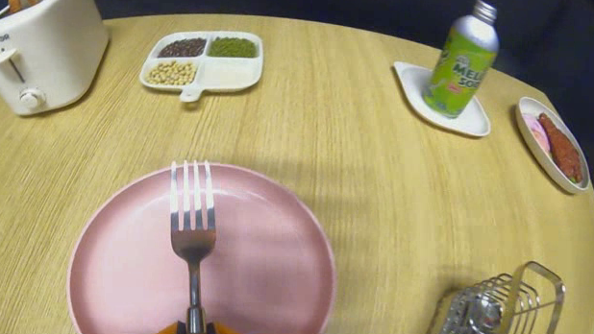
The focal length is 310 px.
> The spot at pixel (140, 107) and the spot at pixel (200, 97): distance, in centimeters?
Approximately 7.6 cm.
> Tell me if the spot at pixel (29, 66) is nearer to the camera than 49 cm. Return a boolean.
True
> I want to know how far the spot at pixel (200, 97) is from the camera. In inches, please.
Approximately 14.7 in.
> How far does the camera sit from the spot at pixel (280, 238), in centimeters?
Approximately 25.3 cm.
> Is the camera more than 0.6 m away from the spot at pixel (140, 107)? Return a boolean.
False
